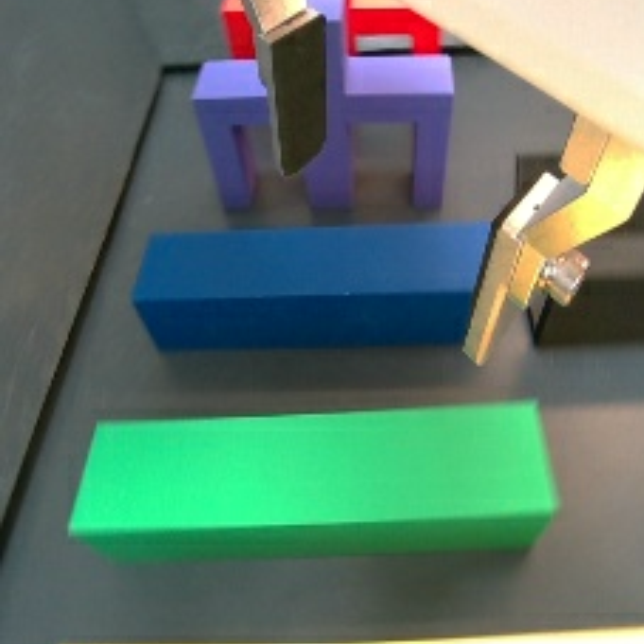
What's the biggest dimension of the green bar (centimeters)? About 20 centimetres
